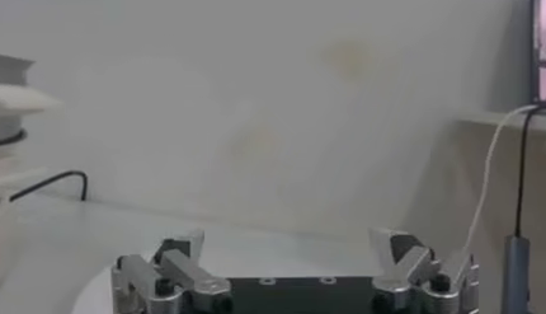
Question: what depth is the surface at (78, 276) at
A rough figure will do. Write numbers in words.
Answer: Forty-six centimetres

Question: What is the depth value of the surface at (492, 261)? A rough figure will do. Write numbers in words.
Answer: Seventy-four centimetres

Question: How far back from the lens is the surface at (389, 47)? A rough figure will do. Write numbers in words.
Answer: Seventy-one centimetres

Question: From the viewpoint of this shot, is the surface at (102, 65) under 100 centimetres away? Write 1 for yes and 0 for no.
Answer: 1

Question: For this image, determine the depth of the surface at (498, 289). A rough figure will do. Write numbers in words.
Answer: Seventy-four centimetres

